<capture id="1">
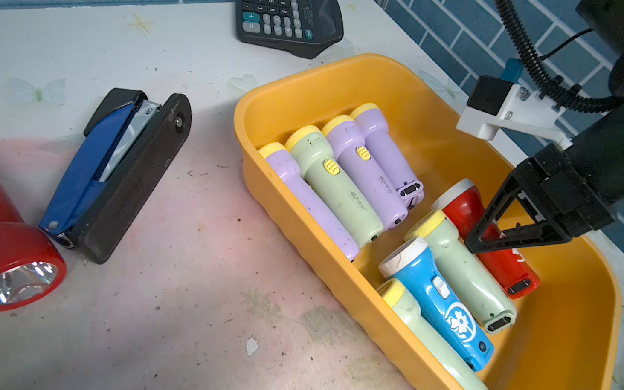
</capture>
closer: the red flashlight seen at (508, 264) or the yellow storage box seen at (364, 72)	The red flashlight
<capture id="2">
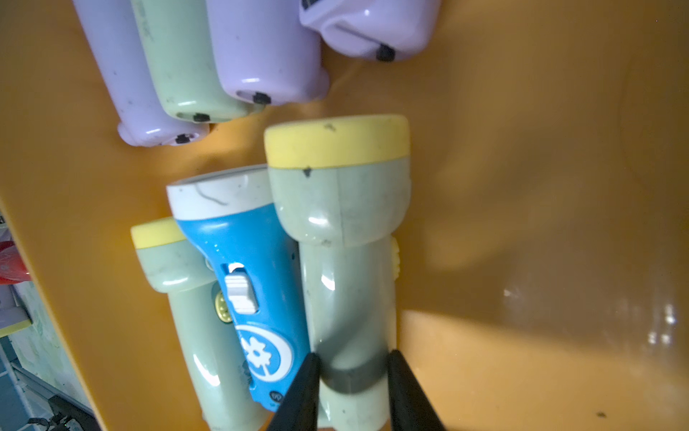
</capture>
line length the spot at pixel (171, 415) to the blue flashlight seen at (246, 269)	4 inches
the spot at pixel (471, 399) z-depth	4 inches
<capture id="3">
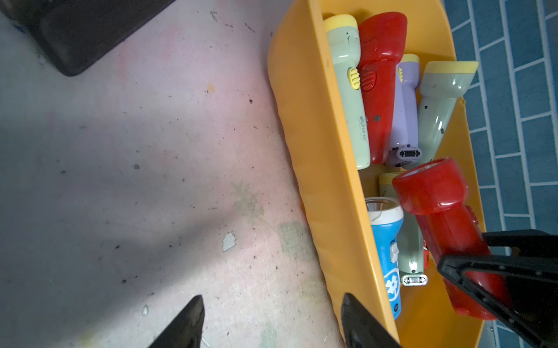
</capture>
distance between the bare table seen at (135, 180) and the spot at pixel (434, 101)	12 inches
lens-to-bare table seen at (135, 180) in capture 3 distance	5 inches
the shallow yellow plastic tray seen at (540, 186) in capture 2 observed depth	3 inches
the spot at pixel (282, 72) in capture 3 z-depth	6 inches
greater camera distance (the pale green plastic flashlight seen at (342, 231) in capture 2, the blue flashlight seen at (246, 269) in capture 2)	The blue flashlight
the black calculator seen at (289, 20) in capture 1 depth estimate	17 inches
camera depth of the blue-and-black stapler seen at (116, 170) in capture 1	9 inches
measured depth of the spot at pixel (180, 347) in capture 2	5 inches
